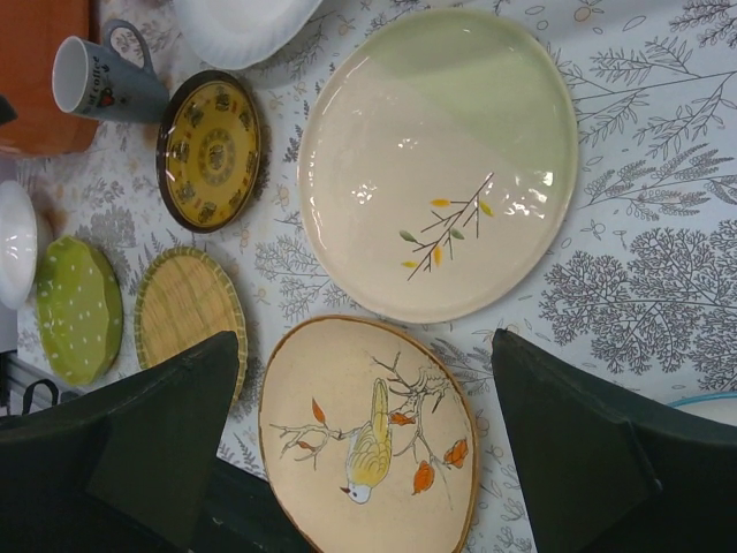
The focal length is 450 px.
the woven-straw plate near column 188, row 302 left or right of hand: Left
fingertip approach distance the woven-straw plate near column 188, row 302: 19.8 cm
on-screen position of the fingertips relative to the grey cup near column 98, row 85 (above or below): Below
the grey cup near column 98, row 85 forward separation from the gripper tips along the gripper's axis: 31.8 cm
